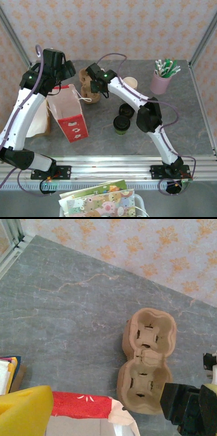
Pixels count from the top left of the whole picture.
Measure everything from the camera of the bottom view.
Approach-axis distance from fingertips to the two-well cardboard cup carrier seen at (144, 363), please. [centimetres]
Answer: about 22.7cm
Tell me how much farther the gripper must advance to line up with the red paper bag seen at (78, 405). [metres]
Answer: about 0.057m
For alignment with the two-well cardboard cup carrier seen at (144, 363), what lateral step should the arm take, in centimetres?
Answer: 4.2cm to the right
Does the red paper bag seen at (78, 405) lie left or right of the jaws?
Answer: left
